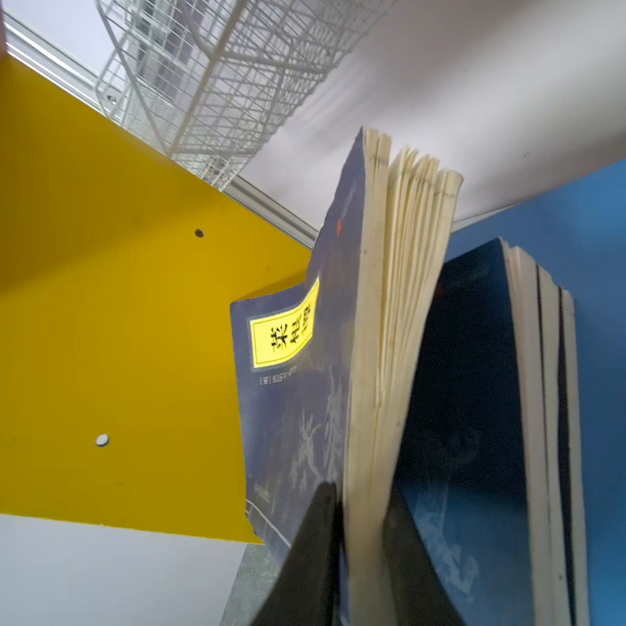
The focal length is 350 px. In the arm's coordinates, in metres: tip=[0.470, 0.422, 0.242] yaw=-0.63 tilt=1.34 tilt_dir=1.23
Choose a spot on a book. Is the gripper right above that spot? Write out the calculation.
Book: at (362, 374)
Going straight down, the gripper lands at: (444, 524)
Gap right in the picture ≈ 0.026 m, after correcting for the viewing angle (in raw pixels, the point is left of the landing spot)
Gap up in the picture ≈ 0.017 m
Picture right, in the arm's axes = (cos(yaw), sin(yaw)) = (cos(-0.63), sin(-0.63)) = (0.808, -0.589)
Picture up, in the arm's axes = (-sin(yaw), cos(yaw)) = (0.589, 0.808)
Move = gap right × picture right + gap up × picture up = 0.026 × (0.808, -0.589) + 0.017 × (0.589, 0.808) = (0.031, -0.002) m
Goal = tip + move = (0.470, 0.422) + (0.031, -0.002) = (0.501, 0.420) m
Distance to move = √(0.031² + (-0.002)²) = 0.031 m
Lined up (within 0.02 m)? 0.031 ≥ 0.02, so no
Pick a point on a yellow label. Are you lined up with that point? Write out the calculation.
Yellow label: at (283, 333)
Going straight down, the gripper lands at: (444, 524)
Gap right in the picture ≈ -0.055 m
Gap up in the picture ≈ 0.085 m
Picture right, in the arm's axes = (cos(yaw), sin(yaw)) = (cos(-0.63), sin(-0.63)) = (0.808, -0.589)
Picture up, in the arm's axes = (-sin(yaw), cos(yaw)) = (0.589, 0.808)
Move = gap right × picture right + gap up × picture up = -0.055 × (0.808, -0.589) + 0.085 × (0.589, 0.808) = (0.006, 0.101) m
Goal = tip + move = (0.470, 0.422) + (0.006, 0.101) = (0.476, 0.523) m
Distance to move = √(0.006² + 0.101²) = 0.101 m
Lined up (within 0.02 m)? 0.101 ≥ 0.02, so no
